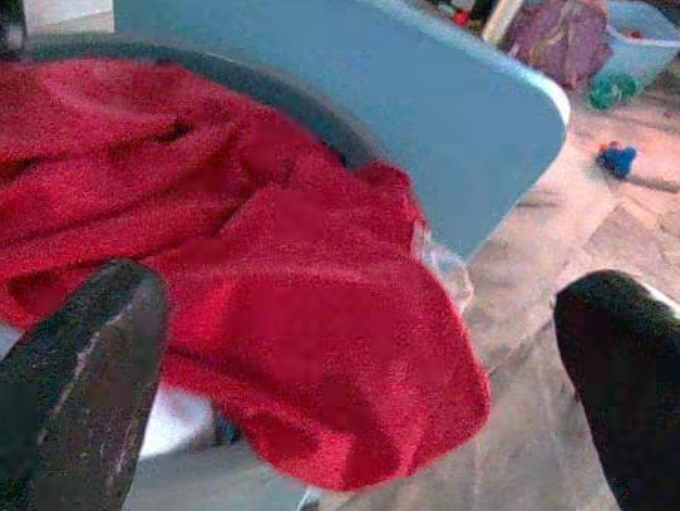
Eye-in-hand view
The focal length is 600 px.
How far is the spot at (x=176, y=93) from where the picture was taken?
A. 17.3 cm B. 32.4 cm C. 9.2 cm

B. 32.4 cm

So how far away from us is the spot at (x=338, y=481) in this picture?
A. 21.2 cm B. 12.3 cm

A. 21.2 cm

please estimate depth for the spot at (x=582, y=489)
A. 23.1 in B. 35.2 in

B. 35.2 in

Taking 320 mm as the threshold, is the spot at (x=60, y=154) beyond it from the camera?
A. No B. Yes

A. No

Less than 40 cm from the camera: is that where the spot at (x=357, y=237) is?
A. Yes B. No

A. Yes

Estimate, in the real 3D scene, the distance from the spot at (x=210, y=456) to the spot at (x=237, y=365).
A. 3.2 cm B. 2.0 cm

A. 3.2 cm

